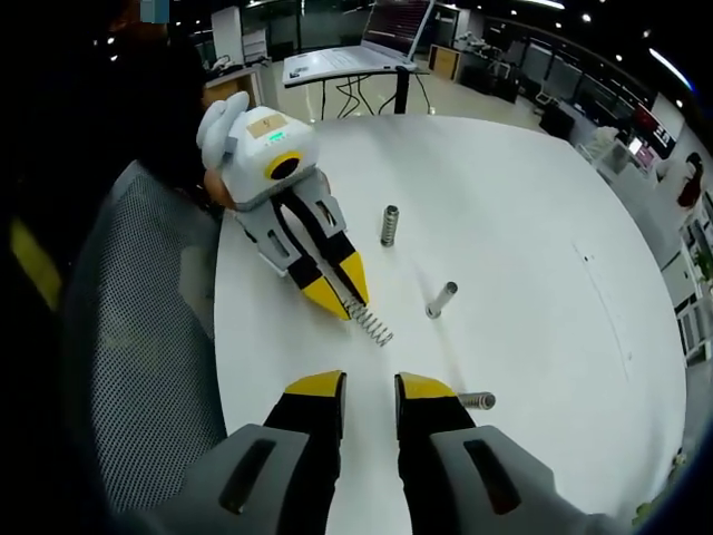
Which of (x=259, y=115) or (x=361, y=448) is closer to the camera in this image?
(x=259, y=115)

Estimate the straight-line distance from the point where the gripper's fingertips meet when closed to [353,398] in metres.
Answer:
0.09

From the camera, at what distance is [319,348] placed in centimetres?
22.3

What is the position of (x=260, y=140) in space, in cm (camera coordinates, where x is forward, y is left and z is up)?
(11.9, 6.5, 8.1)

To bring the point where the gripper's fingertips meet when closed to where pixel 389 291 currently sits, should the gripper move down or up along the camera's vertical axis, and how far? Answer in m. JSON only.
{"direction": "up", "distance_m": 0.040}

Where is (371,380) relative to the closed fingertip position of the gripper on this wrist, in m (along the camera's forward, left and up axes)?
(0.083, -0.002, -0.042)

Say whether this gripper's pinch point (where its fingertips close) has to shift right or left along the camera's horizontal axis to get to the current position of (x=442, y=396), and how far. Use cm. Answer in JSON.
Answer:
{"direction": "right", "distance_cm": 2.6}

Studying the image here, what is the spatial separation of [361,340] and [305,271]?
0.09 metres

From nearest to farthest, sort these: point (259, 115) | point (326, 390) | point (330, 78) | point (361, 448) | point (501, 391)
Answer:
point (326, 390) → point (259, 115) → point (361, 448) → point (501, 391) → point (330, 78)

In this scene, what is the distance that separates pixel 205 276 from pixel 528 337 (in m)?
0.42

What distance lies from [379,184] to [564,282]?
13.05 inches

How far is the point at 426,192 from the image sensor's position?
0.34 m

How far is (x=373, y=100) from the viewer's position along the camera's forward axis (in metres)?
2.44

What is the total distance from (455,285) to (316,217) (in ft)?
0.44

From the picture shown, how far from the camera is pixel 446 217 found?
315 mm

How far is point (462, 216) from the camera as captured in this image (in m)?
0.32

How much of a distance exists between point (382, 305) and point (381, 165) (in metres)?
0.25

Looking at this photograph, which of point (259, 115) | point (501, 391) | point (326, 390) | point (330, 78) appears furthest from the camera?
point (330, 78)

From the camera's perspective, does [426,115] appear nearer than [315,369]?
No

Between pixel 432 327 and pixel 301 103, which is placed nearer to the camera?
pixel 432 327

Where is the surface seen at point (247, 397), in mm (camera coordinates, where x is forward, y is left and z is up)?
(192, 118, -126)

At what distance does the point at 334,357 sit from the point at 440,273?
153 millimetres

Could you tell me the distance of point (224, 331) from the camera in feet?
0.74

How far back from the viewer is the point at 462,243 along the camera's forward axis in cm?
29.3

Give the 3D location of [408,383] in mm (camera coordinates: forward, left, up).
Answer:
(98, -20, -51)

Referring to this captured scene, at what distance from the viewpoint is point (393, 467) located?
16.3 centimetres

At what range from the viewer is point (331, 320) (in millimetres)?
238
